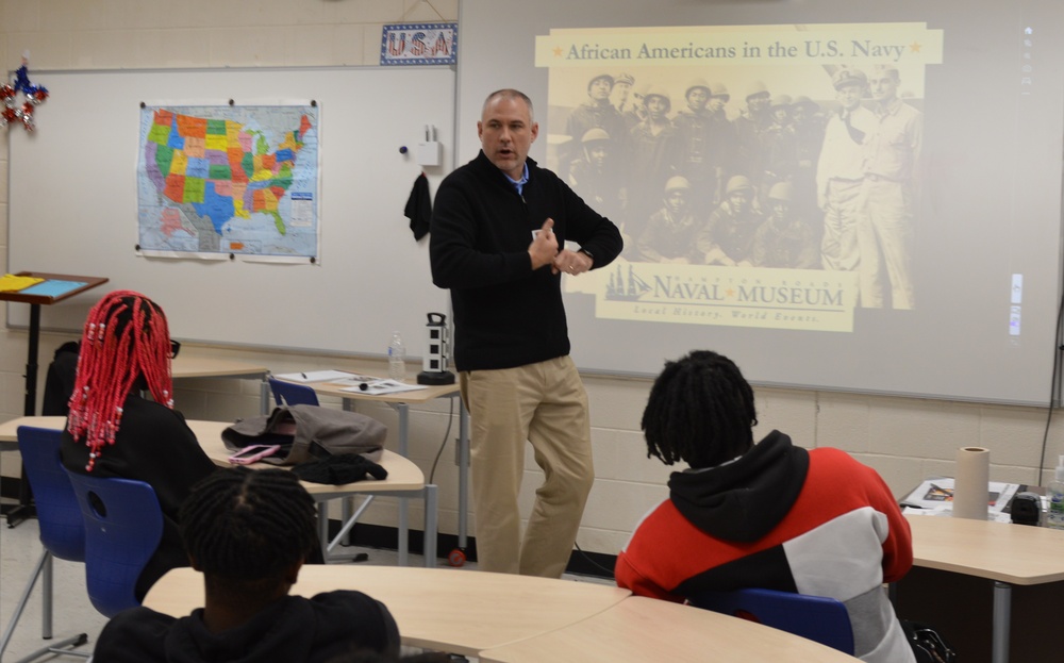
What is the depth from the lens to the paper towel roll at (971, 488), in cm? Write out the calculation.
Opposite edges: (973, 446), (969, 519)
Physical span parallel to the image plane ~ 18.8 cm
Span in pixels = sqrt((973 - 969)**2 + (519 - 446)**2) = 73 px
Focal length ~ 1030 px
Distance from the camera = focal length * physical span / span in pixels = 1030 * 18.8 / 73 = 265.3 cm
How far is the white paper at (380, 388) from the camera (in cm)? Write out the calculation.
Opposite edges: (342, 390), (424, 386)
Physical span parallel to the image plane ~ 34.1 cm
Span in pixels = sqrt((424 - 342)**2 + (390 - 386)**2) = 82 px
Distance from the camera = focal length * physical span / span in pixels = 1030 * 34.1 / 82 = 428.3 cm
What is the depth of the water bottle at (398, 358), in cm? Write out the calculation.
Opposite edges: (395, 331), (397, 379)
Physical span parallel to the image plane ~ 21.8 cm
Span in pixels = sqrt((397 - 395)**2 + (379 - 331)**2) = 48 px
Distance from the camera = focal length * physical span / span in pixels = 1030 * 21.8 / 48 = 467.8 cm
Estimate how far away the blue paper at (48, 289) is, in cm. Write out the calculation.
Opposite edges: (18, 293), (87, 283)
Physical span parallel to the image plane ~ 34.1 cm
Span in pixels = sqrt((87 - 18)**2 + (293 - 283)**2) = 70 px
Distance from the camera = focal length * physical span / span in pixels = 1030 * 34.1 / 70 = 501.8 cm
